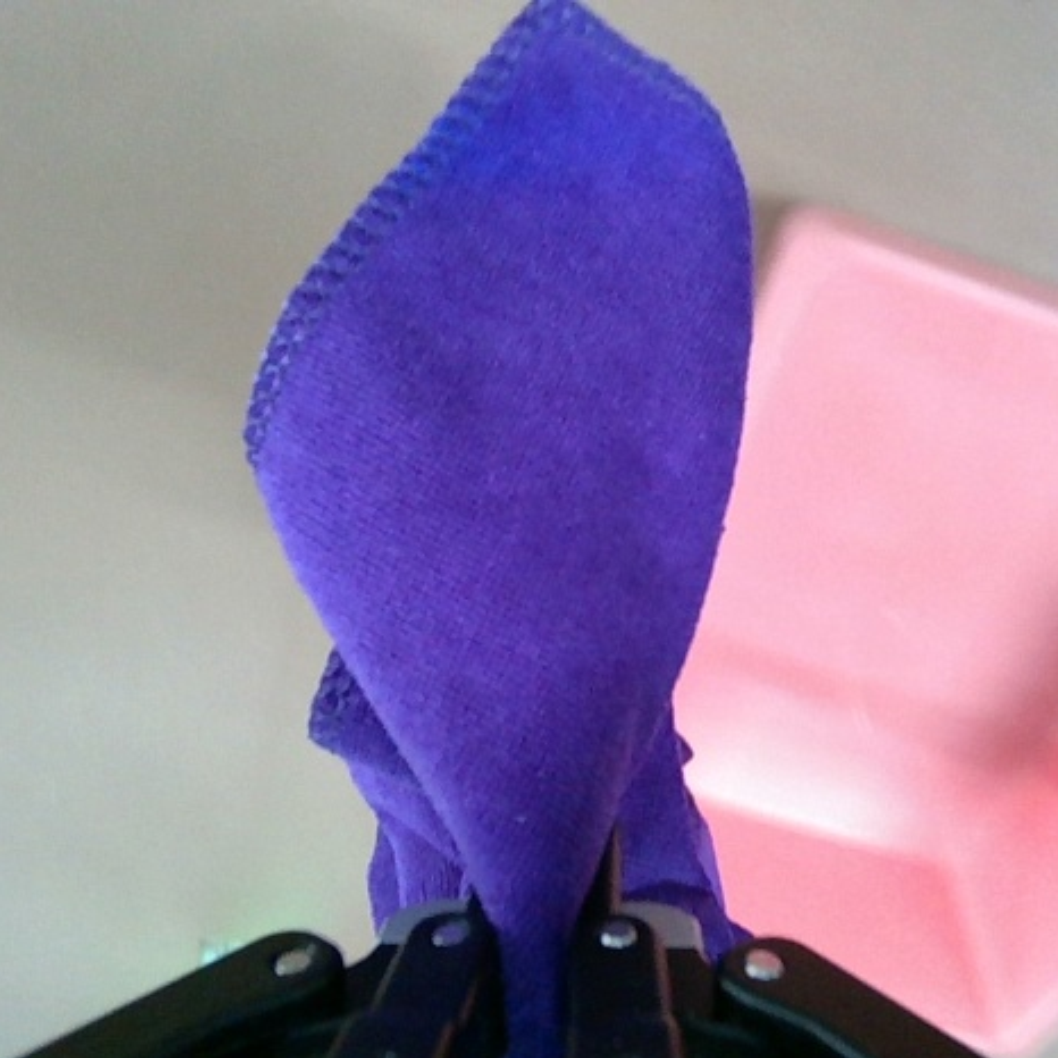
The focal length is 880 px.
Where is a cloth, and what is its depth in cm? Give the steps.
Position in the image: (500, 398)
Edge pixels: (283, 539), (716, 546)
Span in the image = √((716 − 283)² + (546 − 539)²) = 433 px
True span ≈ 6.7 cm
Distance from the camera = focal length × true span / span in the image = 880 × 6.7 / 433 = 13.6 cm
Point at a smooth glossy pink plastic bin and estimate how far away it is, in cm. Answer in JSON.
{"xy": [1009, 686], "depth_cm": 42.0}
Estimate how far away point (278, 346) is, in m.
0.14
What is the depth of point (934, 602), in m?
0.40
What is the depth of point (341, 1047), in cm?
8.9
